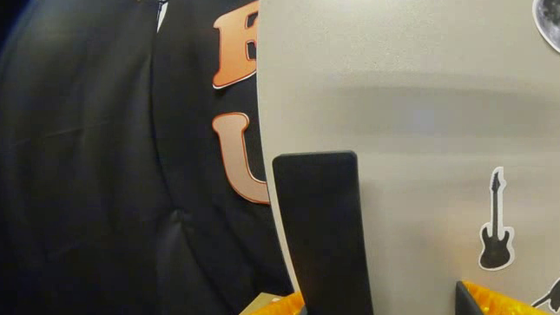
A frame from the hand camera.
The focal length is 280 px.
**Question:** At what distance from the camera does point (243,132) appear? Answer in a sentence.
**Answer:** The scene depth at point (243,132) is 77.7 cm.

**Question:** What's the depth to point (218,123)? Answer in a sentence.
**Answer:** The depth of point (218,123) is 82.3 cm.

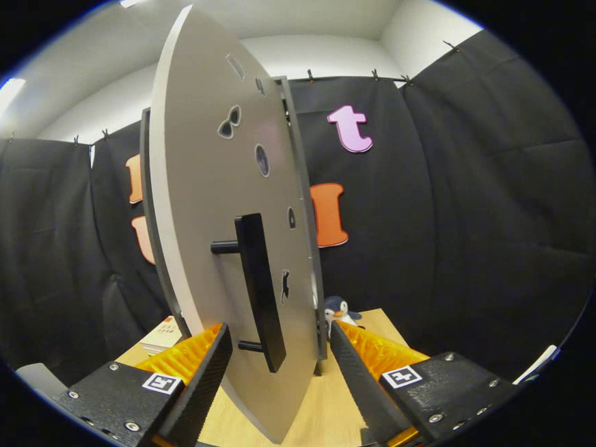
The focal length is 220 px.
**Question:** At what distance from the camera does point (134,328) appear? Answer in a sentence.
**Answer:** The scene depth at point (134,328) is 84.0 cm.

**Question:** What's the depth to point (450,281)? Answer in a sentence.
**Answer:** The depth of point (450,281) is 81.7 cm.

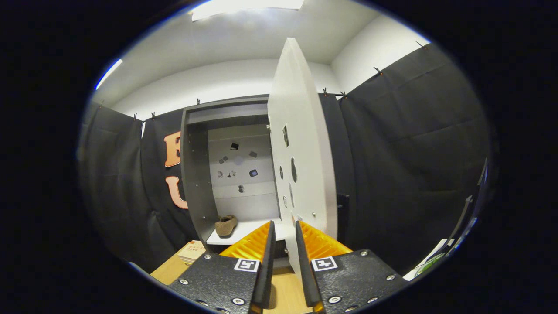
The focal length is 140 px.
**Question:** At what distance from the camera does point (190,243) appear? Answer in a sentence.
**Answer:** The scene depth at point (190,243) is 63.2 cm.

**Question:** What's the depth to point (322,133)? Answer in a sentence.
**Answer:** The depth of point (322,133) is 14.6 cm.

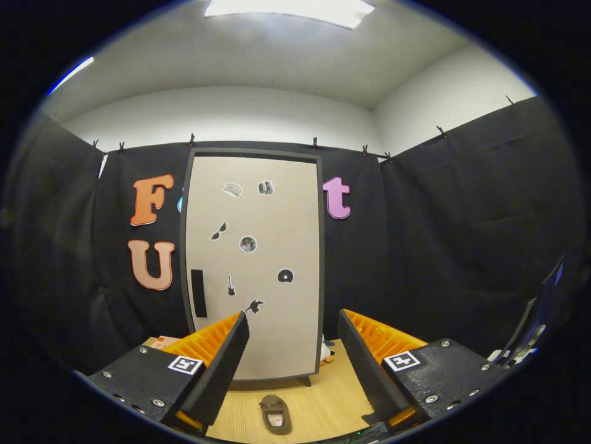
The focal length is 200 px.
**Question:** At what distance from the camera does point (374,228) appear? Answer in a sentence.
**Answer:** The scene depth at point (374,228) is 119.4 cm.

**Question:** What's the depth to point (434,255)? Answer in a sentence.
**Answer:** The depth of point (434,255) is 82.9 cm.

